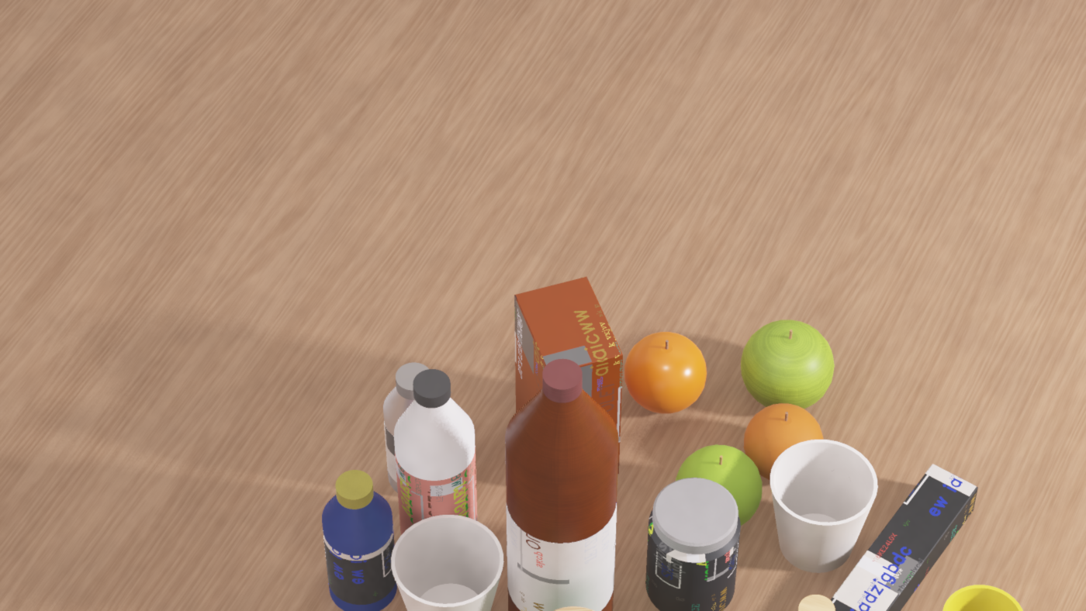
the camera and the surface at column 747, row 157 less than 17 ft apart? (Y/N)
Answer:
Y
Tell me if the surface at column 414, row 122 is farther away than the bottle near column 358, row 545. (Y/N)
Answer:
Y
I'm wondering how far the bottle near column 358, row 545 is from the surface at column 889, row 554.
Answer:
1.5 ft
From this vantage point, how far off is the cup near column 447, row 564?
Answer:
7.3 ft
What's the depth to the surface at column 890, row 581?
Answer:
7.2 ft
